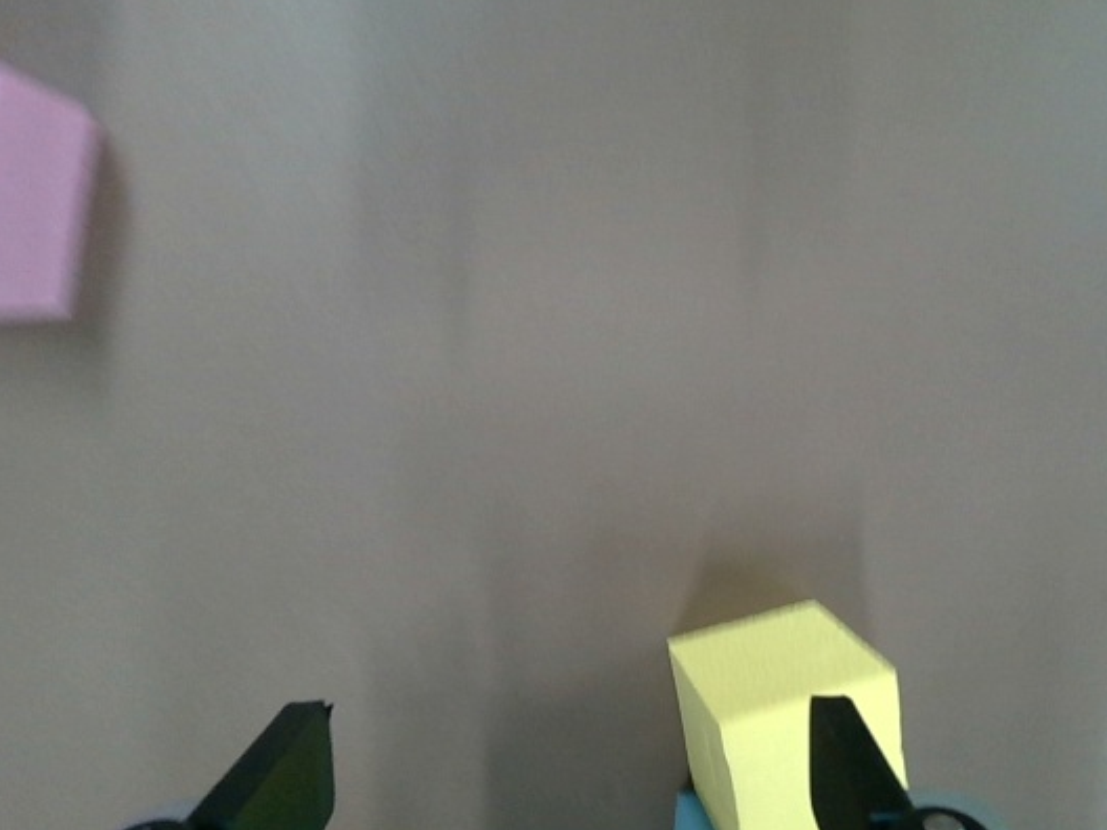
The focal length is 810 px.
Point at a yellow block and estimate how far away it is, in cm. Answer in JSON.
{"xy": [751, 673], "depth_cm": 26.0}
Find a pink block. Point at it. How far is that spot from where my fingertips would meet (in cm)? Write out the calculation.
Where the fingertips would meet: pixel (569, 711), depth ≈ 16.4 cm
Pink block: pixel (19, 139), depth ≈ 19.9 cm
Ahead = object depth − fingertip depth = 19.9 − 16.4 = 3.5 cm
Right of the fingertips ≈ -13.9 cm
Down from the fingertips ≈ -12.8 cm
Total distance = √(ahead² + right² + down²) = √(3.5² + (-13.9)² + (-12.8)²) = 19.2 cm
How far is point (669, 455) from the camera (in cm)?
29.3
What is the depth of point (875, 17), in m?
0.28
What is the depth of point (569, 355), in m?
0.28
